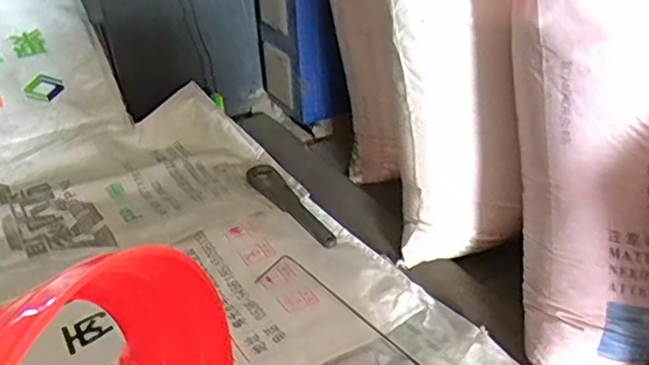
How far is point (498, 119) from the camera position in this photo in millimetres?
1026

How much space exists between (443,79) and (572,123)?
0.279 meters

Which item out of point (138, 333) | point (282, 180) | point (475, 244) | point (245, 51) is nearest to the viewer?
point (138, 333)

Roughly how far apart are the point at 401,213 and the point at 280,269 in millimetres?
276

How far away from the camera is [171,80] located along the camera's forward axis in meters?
1.609

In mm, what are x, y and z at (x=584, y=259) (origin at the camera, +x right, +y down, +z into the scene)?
(366, 108, 848)

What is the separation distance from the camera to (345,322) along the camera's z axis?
100.7cm

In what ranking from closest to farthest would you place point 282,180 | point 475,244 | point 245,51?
1. point 475,244
2. point 282,180
3. point 245,51

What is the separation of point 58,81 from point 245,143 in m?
0.508

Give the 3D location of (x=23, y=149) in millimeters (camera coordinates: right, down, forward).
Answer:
(-731, -80, 1460)

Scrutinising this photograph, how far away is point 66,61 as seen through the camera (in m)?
1.589

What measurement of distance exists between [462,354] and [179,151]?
925mm

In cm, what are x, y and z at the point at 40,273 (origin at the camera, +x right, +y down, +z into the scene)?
(-53.8, 17.2, 113.9)

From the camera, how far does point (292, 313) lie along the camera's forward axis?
3.390ft

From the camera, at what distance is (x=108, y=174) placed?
58.08 inches

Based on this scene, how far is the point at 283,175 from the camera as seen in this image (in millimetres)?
1404

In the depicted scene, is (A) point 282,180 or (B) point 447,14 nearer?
(B) point 447,14

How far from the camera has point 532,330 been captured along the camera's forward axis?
94.4 centimetres

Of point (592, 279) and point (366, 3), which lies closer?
point (592, 279)

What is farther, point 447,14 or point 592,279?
point 447,14

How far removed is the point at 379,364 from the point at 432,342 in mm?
95

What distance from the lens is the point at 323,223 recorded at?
124.7 centimetres

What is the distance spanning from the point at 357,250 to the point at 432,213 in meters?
0.162
